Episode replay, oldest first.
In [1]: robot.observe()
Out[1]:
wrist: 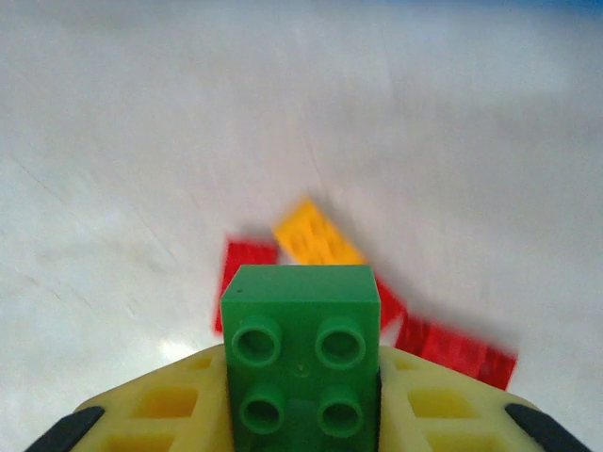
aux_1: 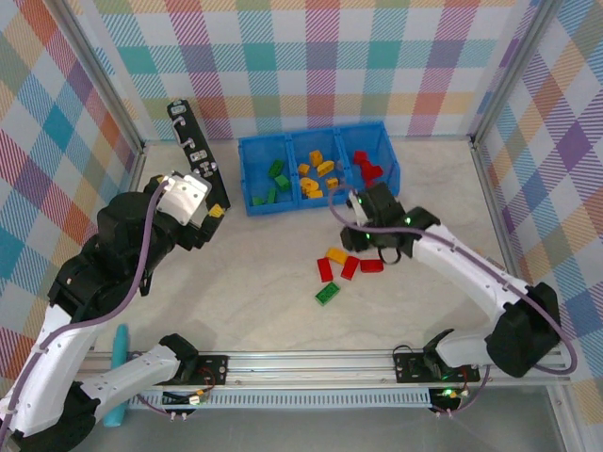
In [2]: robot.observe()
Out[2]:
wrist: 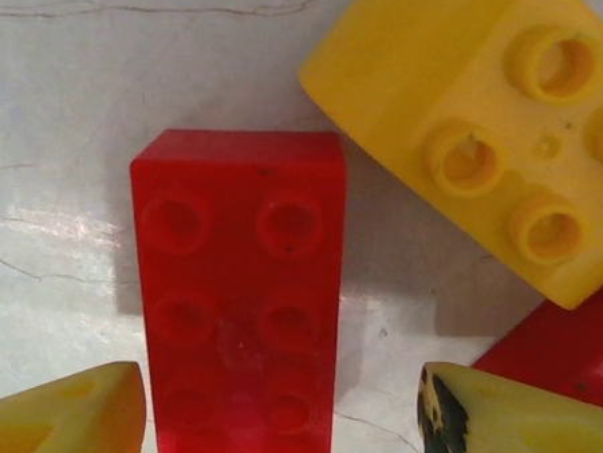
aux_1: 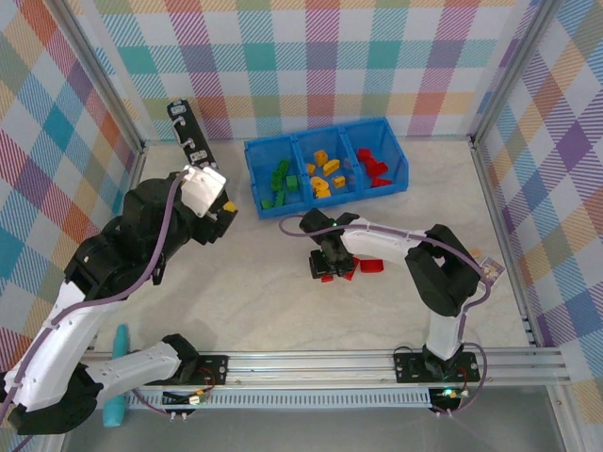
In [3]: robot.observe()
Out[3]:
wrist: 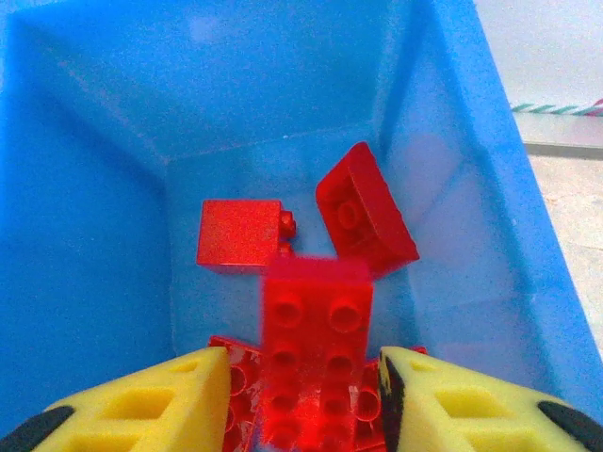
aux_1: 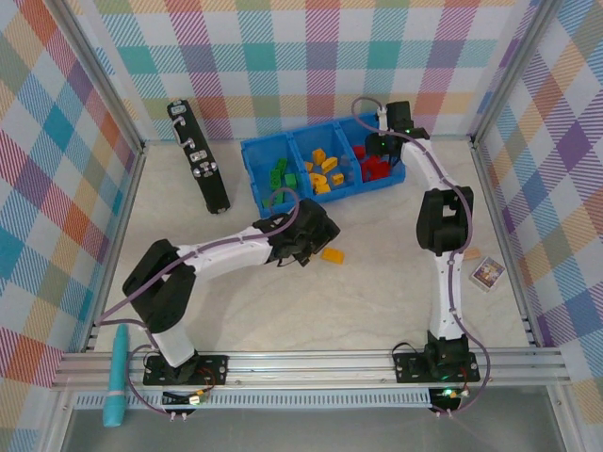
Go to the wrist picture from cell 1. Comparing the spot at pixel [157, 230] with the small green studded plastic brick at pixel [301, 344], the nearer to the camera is the small green studded plastic brick at pixel [301, 344].
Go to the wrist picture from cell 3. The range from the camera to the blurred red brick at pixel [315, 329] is 8.8 cm.
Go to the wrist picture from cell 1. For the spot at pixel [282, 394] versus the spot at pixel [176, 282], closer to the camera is the spot at pixel [282, 394].
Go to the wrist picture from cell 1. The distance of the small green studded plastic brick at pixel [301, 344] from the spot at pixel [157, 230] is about 21.9 cm.
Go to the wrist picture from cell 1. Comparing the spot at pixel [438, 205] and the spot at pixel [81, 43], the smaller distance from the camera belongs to the spot at pixel [438, 205].
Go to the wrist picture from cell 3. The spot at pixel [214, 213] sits 17.8 cm from the camera.
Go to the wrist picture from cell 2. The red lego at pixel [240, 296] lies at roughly 8.3 cm from the camera.
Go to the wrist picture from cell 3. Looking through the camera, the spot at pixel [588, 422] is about 5.8 cm away.
